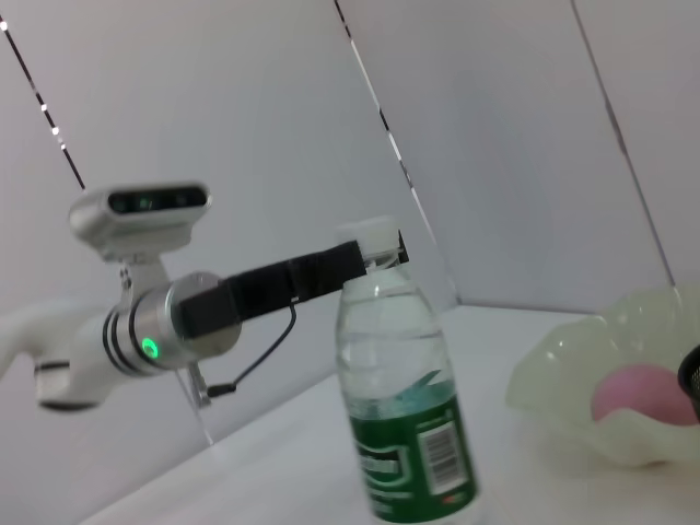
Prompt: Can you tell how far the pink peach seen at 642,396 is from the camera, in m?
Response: 0.422 meters

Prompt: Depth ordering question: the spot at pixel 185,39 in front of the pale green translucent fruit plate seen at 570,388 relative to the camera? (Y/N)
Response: N

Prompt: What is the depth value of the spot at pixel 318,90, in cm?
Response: 89.9 centimeters

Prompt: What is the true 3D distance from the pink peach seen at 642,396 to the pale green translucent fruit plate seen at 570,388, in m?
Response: 0.100 meters

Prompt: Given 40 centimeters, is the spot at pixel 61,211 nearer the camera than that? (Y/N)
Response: N

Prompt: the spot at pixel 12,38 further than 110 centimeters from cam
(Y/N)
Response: N

